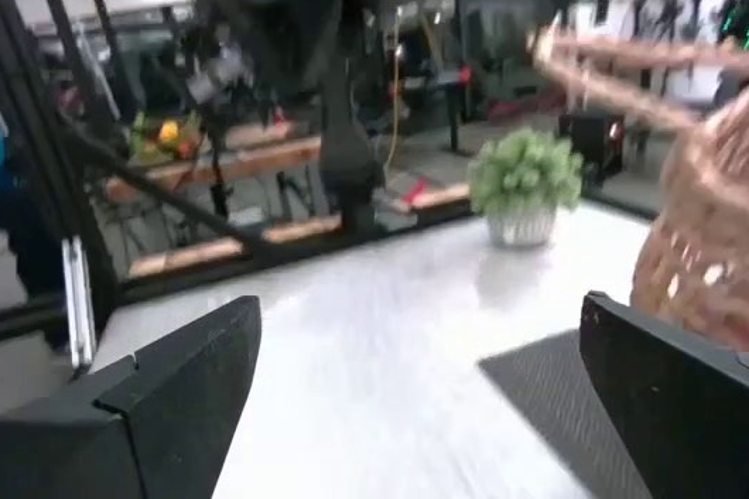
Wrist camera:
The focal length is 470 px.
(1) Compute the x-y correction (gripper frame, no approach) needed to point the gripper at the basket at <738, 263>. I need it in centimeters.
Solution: 14.6 centimeters to the right and 2.5 centimeters down
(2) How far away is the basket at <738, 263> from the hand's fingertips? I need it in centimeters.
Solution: 17.4 centimeters
